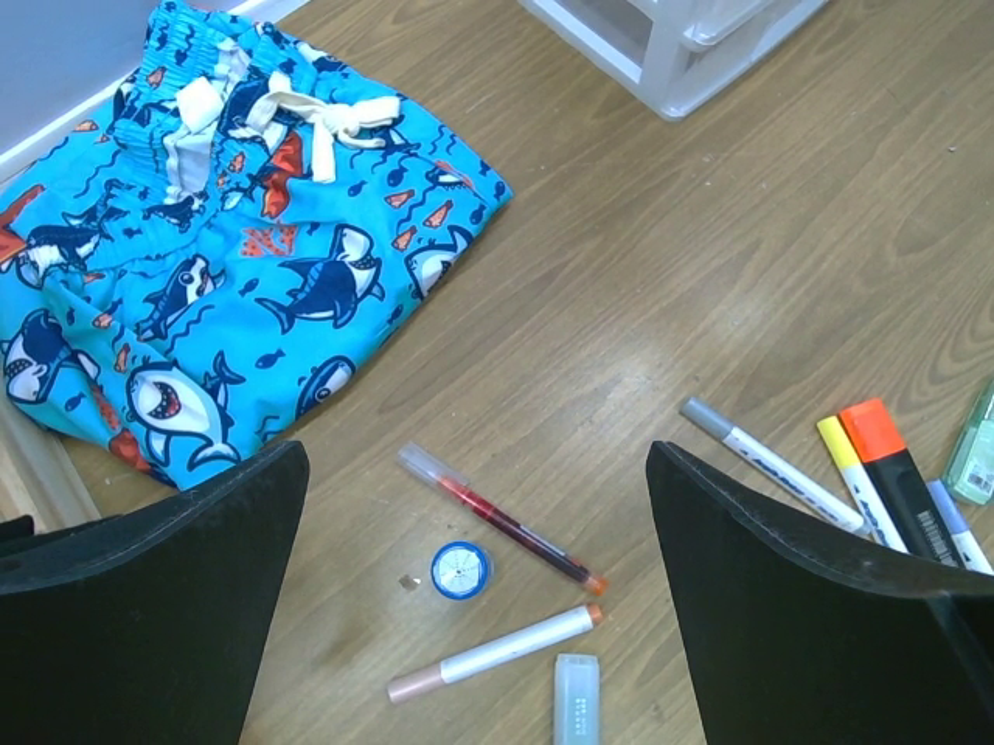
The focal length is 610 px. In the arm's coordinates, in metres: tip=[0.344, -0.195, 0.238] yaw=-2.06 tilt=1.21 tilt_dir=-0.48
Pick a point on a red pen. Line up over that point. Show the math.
Red pen: pixel (426, 466)
Going straight down, the gripper lands at: (509, 535)
Offset right in the picture ≈ -0.048 m
Offset up in the picture ≈ 0.040 m
Picture right, in the arm's axes = (cos(yaw), sin(yaw)) = (cos(-2.06), sin(-2.06)) = (-0.470, -0.883)
Picture up, in the arm's axes = (-sin(yaw), cos(yaw)) = (0.883, -0.470)
Move = offset right × picture right + offset up × picture up = -0.048 × (-0.470, -0.883) + 0.040 × (0.883, -0.470) = (0.058, 0.024) m
Goal = tip + move = (0.344, -0.195) + (0.058, 0.024) = (0.402, -0.171) m
Distance to move = √(0.058² + 0.024²) = 0.063 m
Lined up before moving (within 0.02 m)? 0.063 ≥ 0.02, so no
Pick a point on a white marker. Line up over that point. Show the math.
White marker: pixel (695, 410)
Going straight down, the gripper lands at: (509, 535)
Offset right in the picture ≈ 0.113 m
Offset up in the picture ≈ 0.071 m
Picture right, in the arm's axes = (cos(yaw), sin(yaw)) = (cos(-2.06), sin(-2.06)) = (-0.470, -0.883)
Picture up, in the arm's axes = (-sin(yaw), cos(yaw)) = (0.883, -0.470)
Move = offset right × picture right + offset up × picture up = 0.113 × (-0.470, -0.883) + 0.071 × (0.883, -0.470) = (0.010, -0.133) m
Goal = tip + move = (0.344, -0.195) + (0.010, -0.133) = (0.354, -0.328) m
Distance to move = √(0.010² + (-0.133)²) = 0.133 m
Lined up before moving (within 0.02 m)? 0.133 ≥ 0.02, so no
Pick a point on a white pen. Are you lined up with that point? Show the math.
White pen: pixel (965, 534)
Going straight down, the gripper lands at: (509, 535)
Offset right in the picture ≈ 0.255 m
Offset up in the picture ≈ -0.004 m
Picture right, in the arm's axes = (cos(yaw), sin(yaw)) = (cos(-2.06), sin(-2.06)) = (-0.470, -0.883)
Picture up, in the arm's axes = (-sin(yaw), cos(yaw)) = (0.883, -0.470)
Move = offset right × picture right + offset up × picture up = 0.255 × (-0.470, -0.883) + (-0.004) × (0.883, -0.470) = (-0.123, -0.223) m
Goal = tip + move = (0.344, -0.195) + (-0.123, -0.223) = (0.221, -0.418) m
Distance to move = √((-0.123)² + (-0.223)²) = 0.255 m
Lined up (within 0.02 m)? 0.255 ≥ 0.02, so no
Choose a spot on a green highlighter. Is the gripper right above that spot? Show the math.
Green highlighter: pixel (968, 477)
Going straight down, the gripper lands at: (509, 535)
Offset right in the picture ≈ 0.261 m
Offset up in the picture ≈ 0.028 m
Picture right, in the arm's axes = (cos(yaw), sin(yaw)) = (cos(-2.06), sin(-2.06)) = (-0.470, -0.883)
Picture up, in the arm's axes = (-sin(yaw), cos(yaw)) = (0.883, -0.470)
Move = offset right × picture right + offset up × picture up = 0.261 × (-0.470, -0.883) + 0.028 × (0.883, -0.470) = (-0.098, -0.244) m
Goal = tip + move = (0.344, -0.195) + (-0.098, -0.244) = (0.246, -0.439) m
Distance to move = √((-0.098)² + (-0.244)²) = 0.263 m
Lined up (within 0.02 m)? 0.263 ≥ 0.02, so no
